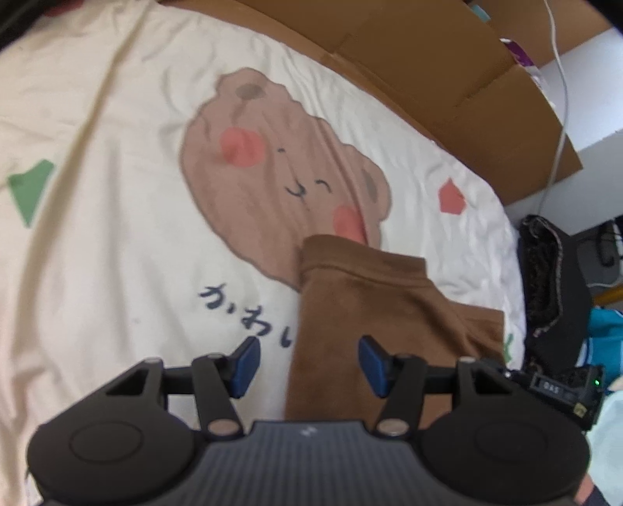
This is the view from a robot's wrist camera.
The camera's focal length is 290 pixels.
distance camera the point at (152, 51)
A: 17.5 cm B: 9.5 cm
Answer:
A: 17.5 cm
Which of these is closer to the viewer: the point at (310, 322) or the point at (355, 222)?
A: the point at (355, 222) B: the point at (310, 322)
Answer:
B: the point at (310, 322)
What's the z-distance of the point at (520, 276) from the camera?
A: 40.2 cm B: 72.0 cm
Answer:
A: 40.2 cm
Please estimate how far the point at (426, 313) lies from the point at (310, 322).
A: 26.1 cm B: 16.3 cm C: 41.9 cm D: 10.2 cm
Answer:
D: 10.2 cm
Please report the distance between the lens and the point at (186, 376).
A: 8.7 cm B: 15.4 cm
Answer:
A: 8.7 cm
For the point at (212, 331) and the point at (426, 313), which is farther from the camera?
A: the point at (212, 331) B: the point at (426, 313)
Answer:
B: the point at (426, 313)
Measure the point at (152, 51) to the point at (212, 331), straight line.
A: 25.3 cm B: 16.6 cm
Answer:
A: 25.3 cm
